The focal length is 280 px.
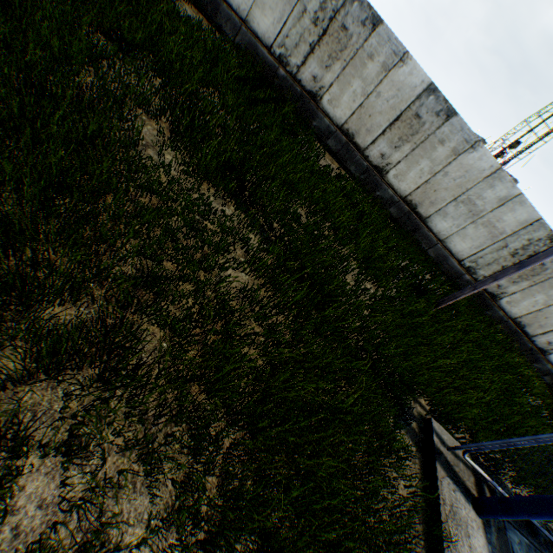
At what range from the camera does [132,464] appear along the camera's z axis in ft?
7.99

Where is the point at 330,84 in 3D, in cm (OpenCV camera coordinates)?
(191, -682, 989)

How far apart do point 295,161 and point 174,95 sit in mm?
3380

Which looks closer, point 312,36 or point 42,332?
point 42,332

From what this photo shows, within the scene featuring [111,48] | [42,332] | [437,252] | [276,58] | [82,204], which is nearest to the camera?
[42,332]

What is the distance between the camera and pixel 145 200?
13.3 feet

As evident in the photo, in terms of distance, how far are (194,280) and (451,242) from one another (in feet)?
36.9

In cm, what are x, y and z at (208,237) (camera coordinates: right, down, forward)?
(-109, -63, 447)

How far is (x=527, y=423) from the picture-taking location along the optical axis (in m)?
8.12

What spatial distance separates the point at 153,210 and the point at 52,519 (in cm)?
325

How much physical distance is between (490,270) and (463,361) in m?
5.80

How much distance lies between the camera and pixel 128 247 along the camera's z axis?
11.4 ft

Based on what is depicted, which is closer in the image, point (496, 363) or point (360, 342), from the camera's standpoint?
point (360, 342)

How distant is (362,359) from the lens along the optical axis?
5.05 meters

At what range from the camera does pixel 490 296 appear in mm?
11942

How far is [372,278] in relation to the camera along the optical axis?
7.13 meters

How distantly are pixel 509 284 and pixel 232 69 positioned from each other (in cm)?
1319

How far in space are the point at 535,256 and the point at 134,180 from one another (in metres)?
8.79

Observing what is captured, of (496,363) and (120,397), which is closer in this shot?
(120,397)

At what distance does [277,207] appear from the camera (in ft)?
20.2

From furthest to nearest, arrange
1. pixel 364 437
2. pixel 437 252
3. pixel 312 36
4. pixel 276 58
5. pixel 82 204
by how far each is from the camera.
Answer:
pixel 437 252, pixel 276 58, pixel 312 36, pixel 364 437, pixel 82 204

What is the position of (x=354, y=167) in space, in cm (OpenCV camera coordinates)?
(310, -434, 1103)

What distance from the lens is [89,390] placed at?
231 cm
